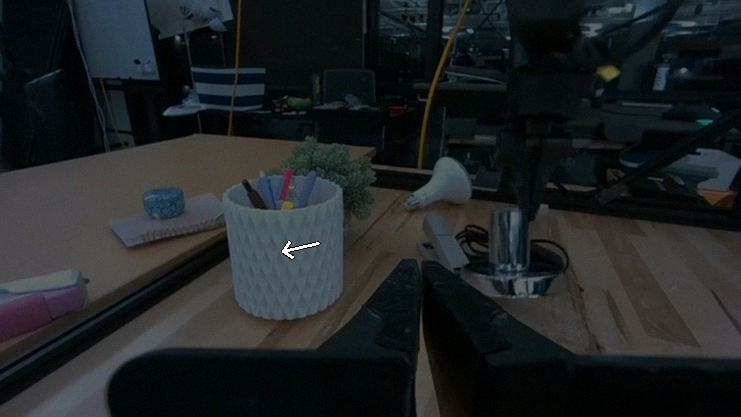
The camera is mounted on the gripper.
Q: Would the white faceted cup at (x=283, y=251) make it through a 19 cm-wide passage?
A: yes
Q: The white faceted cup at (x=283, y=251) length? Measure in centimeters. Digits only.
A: 15.6
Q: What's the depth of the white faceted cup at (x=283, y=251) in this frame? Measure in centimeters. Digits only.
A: 34.1
